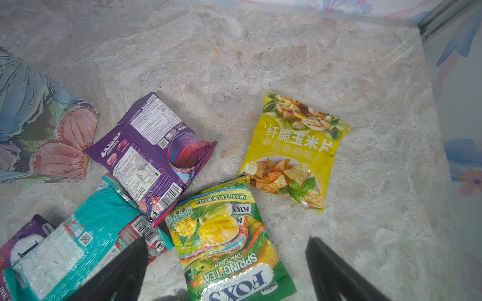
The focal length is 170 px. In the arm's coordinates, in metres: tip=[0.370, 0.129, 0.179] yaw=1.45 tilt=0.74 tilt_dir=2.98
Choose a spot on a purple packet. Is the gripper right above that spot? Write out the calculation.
Purple packet: at (151, 156)
Spot straight below the gripper: (223, 221)
Error right in the picture ≈ -0.099 m
Error up in the picture ≈ 0.081 m
Picture right, in the arm's axes = (cos(yaw), sin(yaw)) = (cos(1.45), sin(1.45)) = (0.121, 0.993)
Picture up, in the arm's axes = (-sin(yaw), cos(yaw)) = (-0.993, 0.121)
Move = error right × picture right + error up × picture up = -0.099 × (0.121, 0.993) + 0.081 × (-0.993, 0.121) = (-0.092, -0.089) m
Target = tip + move = (0.370, 0.129) + (-0.092, -0.089) = (0.278, 0.040) m
Distance to move = √((-0.092)² + (-0.089)²) = 0.128 m
Lined up (within 0.02 m)? 0.128 ≥ 0.02, so no
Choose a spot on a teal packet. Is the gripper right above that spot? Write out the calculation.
Teal packet: at (78, 247)
Spot straight below the gripper: (223, 221)
Error right in the picture ≈ -0.173 m
Error up in the picture ≈ -0.026 m
Picture right, in the arm's axes = (cos(yaw), sin(yaw)) = (cos(1.45), sin(1.45)) = (0.121, 0.993)
Picture up, in the arm's axes = (-sin(yaw), cos(yaw)) = (-0.993, 0.121)
Move = error right × picture right + error up × picture up = -0.173 × (0.121, 0.993) + (-0.026) × (-0.993, 0.121) = (0.005, -0.175) m
Target = tip + move = (0.370, 0.129) + (0.005, -0.175) = (0.375, -0.046) m
Distance to move = √(0.005² + (-0.175)²) = 0.175 m
Lined up (within 0.02 m)? 0.175 ≥ 0.02, so no
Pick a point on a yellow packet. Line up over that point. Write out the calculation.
Yellow packet: at (294, 153)
Spot straight below the gripper: (223, 221)
Error right in the picture ≈ 0.098 m
Error up in the picture ≈ 0.081 m
Picture right, in the arm's axes = (cos(yaw), sin(yaw)) = (cos(1.45), sin(1.45)) = (0.121, 0.993)
Picture up, in the arm's axes = (-sin(yaw), cos(yaw)) = (-0.993, 0.121)
Move = error right × picture right + error up × picture up = 0.098 × (0.121, 0.993) + 0.081 × (-0.993, 0.121) = (-0.069, 0.107) m
Target = tip + move = (0.370, 0.129) + (-0.069, 0.107) = (0.301, 0.236) m
Distance to move = √((-0.069)² + 0.107²) = 0.127 m
Lined up before moving (within 0.02 m)? 0.127 ≥ 0.02, so no
